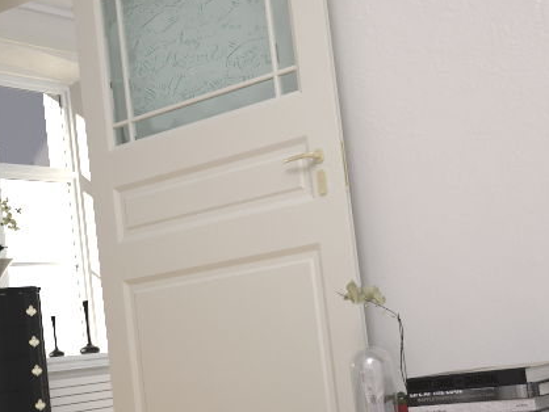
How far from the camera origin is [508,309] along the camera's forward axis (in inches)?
125

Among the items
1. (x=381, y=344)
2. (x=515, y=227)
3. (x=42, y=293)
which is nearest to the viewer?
(x=515, y=227)

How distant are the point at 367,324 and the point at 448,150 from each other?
576 millimetres

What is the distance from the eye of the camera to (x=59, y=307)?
833 centimetres

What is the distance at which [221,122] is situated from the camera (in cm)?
363

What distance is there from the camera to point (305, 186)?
3.41m

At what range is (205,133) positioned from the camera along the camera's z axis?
368 centimetres

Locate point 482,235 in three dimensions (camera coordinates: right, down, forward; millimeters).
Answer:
(583, 83, 3236)

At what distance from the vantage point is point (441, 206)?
3.32m

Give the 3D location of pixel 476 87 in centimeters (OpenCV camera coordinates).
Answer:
(57, -33, 326)

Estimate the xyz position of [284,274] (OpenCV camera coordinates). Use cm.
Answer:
(3, 21, 346)

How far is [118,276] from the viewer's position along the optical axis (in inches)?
155

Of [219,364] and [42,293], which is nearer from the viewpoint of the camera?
[219,364]

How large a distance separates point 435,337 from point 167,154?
109cm

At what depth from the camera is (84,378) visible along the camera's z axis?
7.73m

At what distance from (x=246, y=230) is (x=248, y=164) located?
0.20 meters

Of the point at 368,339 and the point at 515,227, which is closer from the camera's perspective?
the point at 515,227

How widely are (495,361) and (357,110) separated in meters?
0.86

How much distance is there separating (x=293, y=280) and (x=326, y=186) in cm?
30

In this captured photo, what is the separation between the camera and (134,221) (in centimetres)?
390

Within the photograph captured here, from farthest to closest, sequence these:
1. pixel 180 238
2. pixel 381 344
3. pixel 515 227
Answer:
pixel 180 238
pixel 381 344
pixel 515 227

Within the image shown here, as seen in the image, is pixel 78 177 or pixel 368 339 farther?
pixel 78 177

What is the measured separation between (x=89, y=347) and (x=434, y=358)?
5.14 m
